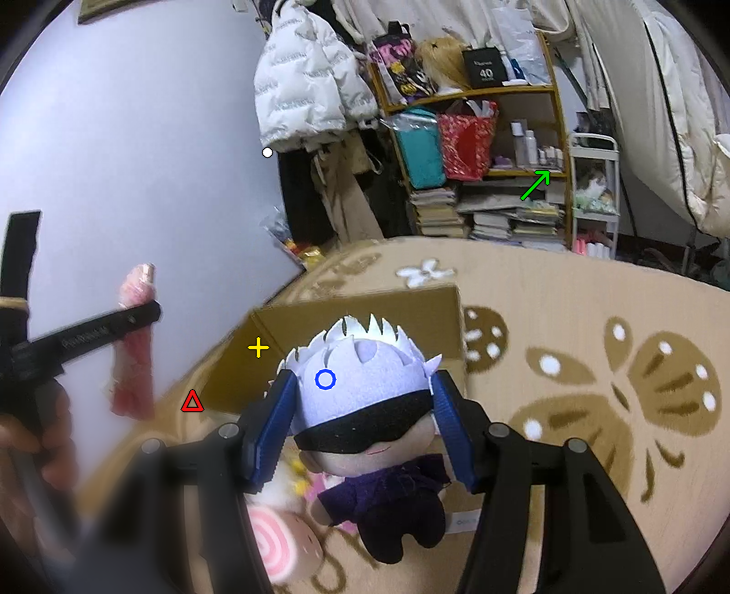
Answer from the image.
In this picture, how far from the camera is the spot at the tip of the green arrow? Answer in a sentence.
Relative to the camera, the spot at the tip of the green arrow sits at a depth of 78.8cm.
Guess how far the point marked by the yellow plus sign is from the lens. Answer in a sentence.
The distance from the camera to the point marked by the yellow plus sign is 33.7cm.
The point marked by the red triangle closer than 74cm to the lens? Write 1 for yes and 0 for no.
1
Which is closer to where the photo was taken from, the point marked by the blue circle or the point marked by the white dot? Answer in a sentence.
Between the point marked by the blue circle and the point marked by the white dot, the lens is nearest to the point marked by the blue circle.
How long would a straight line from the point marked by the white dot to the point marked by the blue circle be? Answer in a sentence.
The real-world distance between the point marked by the white dot and the point marked by the blue circle is approximately 141.3cm.
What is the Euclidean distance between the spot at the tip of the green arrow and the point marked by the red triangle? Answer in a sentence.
The estimated distance from the point marked by the red triangle to the spot at the tip of the green arrow is 122.7cm.
